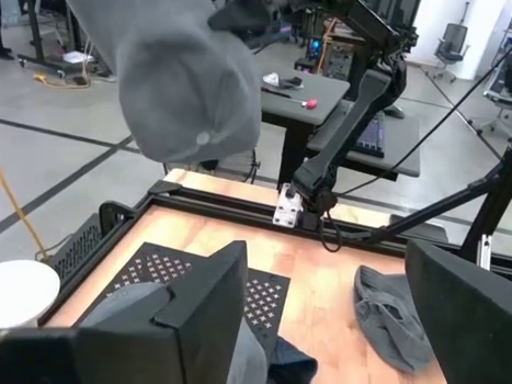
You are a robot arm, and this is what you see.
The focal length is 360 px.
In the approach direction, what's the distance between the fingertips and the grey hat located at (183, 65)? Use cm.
30.9 cm

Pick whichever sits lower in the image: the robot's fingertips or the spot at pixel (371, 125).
the robot's fingertips

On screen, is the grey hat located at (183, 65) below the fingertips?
no

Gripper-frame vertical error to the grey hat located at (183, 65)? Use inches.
2.0 in up

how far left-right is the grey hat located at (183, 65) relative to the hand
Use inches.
5.1 in to the left

